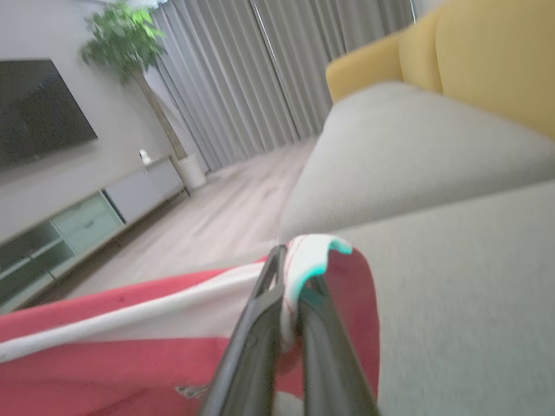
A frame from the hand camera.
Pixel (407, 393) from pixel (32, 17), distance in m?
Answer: approx. 3.6 meters
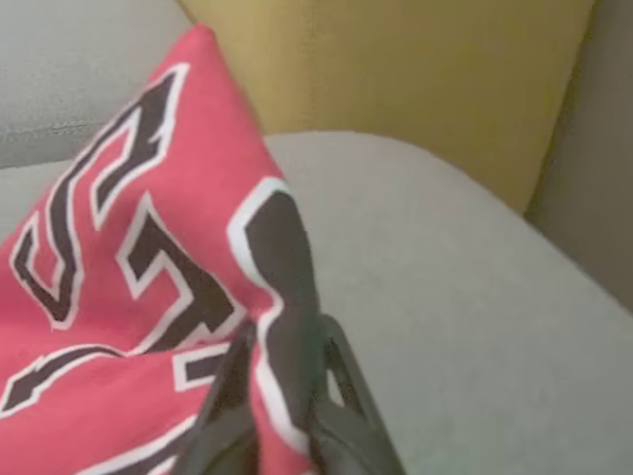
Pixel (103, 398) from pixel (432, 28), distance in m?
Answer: approx. 0.5 meters
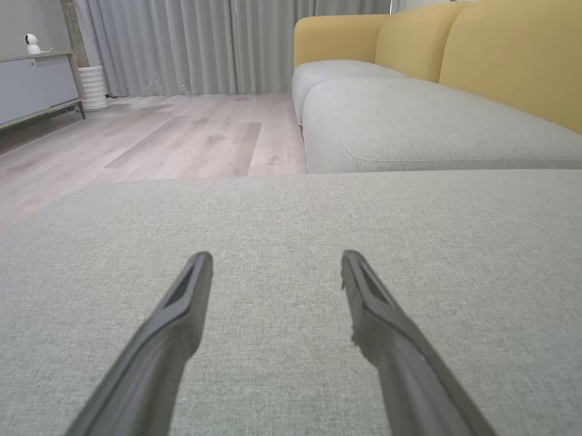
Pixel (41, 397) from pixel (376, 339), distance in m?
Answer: approx. 0.2 meters
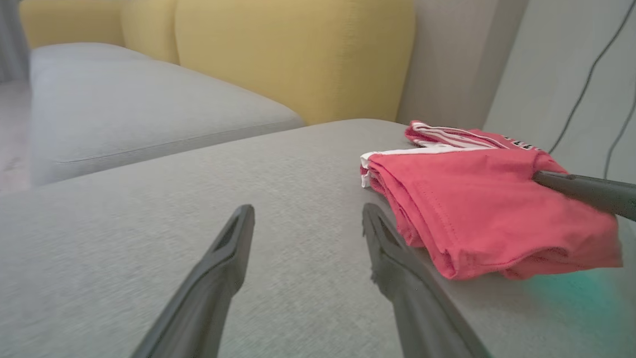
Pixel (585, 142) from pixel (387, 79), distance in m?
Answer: approx. 0.6 meters
